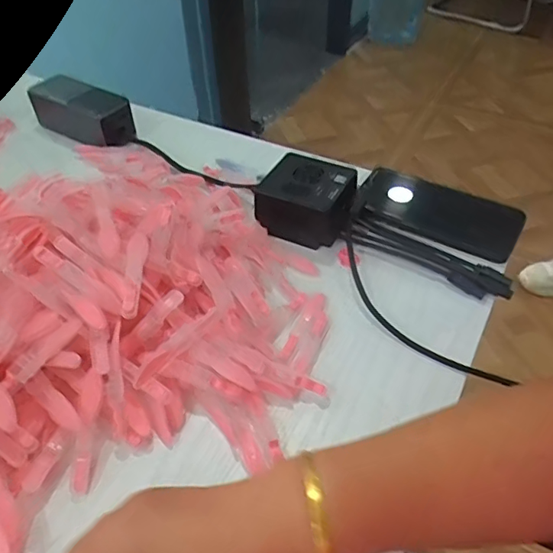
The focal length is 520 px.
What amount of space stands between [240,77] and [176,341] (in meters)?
1.59

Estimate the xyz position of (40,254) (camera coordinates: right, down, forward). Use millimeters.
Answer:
(-172, -16, 377)

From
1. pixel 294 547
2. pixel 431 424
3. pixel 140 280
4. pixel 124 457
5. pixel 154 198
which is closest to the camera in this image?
pixel 294 547

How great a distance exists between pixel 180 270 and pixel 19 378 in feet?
0.44

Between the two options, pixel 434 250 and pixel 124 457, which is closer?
pixel 124 457

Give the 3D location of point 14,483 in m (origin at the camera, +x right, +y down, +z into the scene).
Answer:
(-0.164, 0.130, 0.325)

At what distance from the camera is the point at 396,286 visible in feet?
1.47

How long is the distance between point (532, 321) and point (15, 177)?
4.430 feet

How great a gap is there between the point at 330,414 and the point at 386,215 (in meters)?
0.22

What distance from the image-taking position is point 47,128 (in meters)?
0.63

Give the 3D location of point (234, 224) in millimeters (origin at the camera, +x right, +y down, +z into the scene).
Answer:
(-37, -47, 467)

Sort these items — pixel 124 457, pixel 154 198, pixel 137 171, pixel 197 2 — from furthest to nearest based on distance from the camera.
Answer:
pixel 197 2 → pixel 137 171 → pixel 154 198 → pixel 124 457

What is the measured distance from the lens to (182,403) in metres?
0.36

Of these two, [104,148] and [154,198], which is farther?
[104,148]

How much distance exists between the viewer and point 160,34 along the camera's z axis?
1529 millimetres

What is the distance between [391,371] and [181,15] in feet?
4.63

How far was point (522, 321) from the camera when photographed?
4.739 ft

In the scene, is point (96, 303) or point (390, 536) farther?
point (96, 303)

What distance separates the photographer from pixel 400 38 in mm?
2440

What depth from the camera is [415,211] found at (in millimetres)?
496

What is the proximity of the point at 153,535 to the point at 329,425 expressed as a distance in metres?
0.15

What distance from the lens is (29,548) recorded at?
311 millimetres

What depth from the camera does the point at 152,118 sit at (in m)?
0.64
